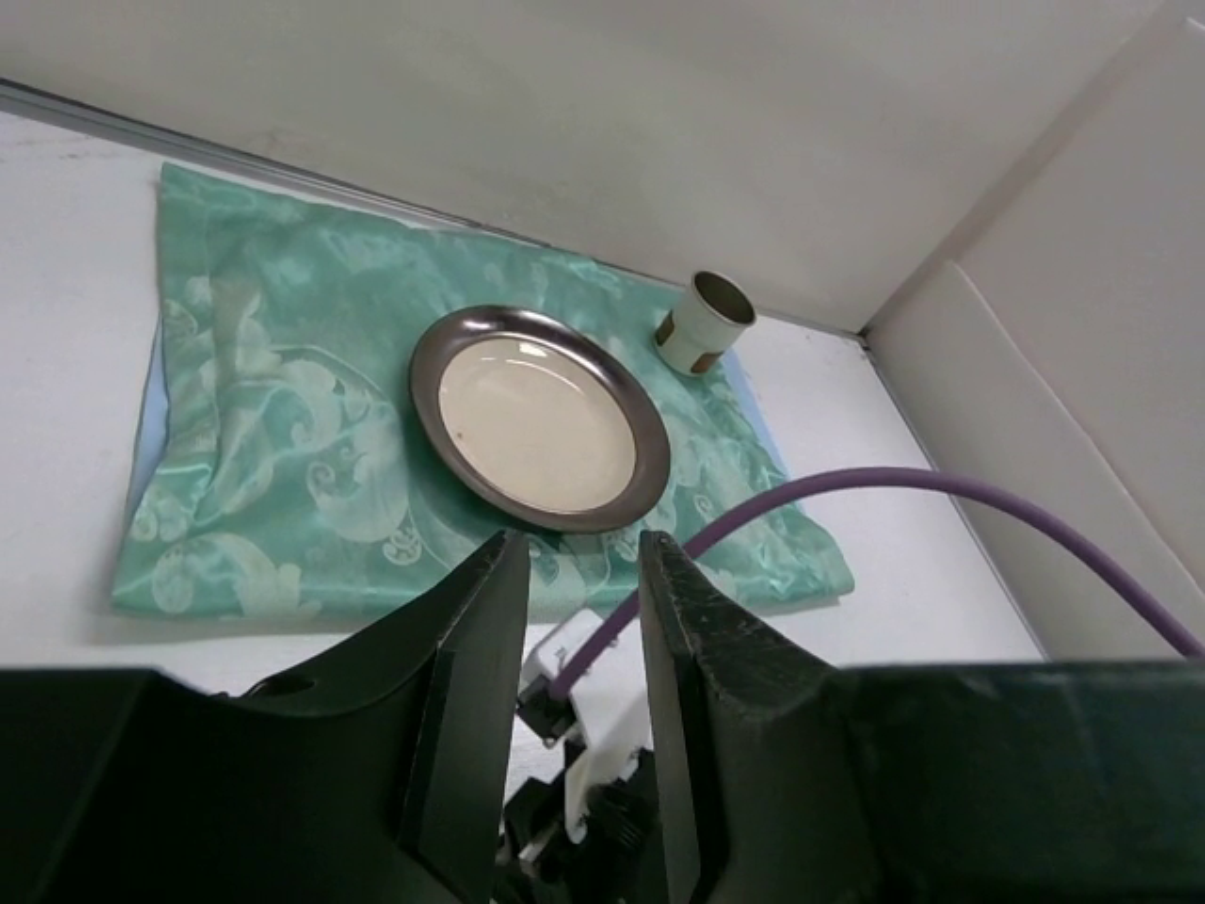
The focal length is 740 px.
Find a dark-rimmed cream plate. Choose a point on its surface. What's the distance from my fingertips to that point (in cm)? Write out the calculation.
Where the fingertips would meet: pixel (579, 543), depth ≈ 14.9 cm
Dark-rimmed cream plate: pixel (537, 419), depth ≈ 59.5 cm
Forward = object depth - fingertip depth = 59.5 - 14.9 = 44.6 cm
Right of the fingertips ≈ -5.1 cm
Down from the fingertips ≈ -5.1 cm
Distance = sqrt(forward^2 + right^2 + down^2) = sqrt(44.6^2 + (-5.1)^2 + (-5.1)^2) = 45.2 cm
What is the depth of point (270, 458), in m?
0.449
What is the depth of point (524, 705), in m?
0.288
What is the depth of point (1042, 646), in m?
0.817
